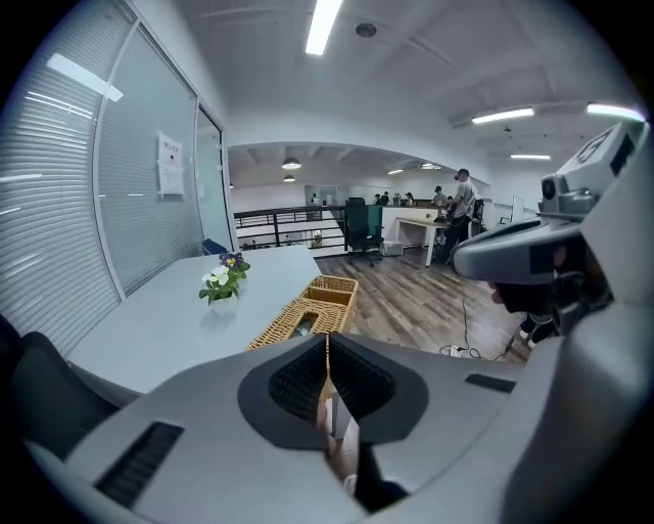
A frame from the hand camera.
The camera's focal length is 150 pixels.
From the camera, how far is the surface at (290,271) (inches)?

~27.5 inches

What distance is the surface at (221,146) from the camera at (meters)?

~1.775 meters

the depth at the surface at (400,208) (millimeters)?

~2947 millimeters

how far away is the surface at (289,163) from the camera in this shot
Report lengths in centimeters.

~358.0 centimeters

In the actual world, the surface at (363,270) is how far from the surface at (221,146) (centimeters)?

~297.3 centimeters

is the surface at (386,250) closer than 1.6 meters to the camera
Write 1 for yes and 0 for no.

0

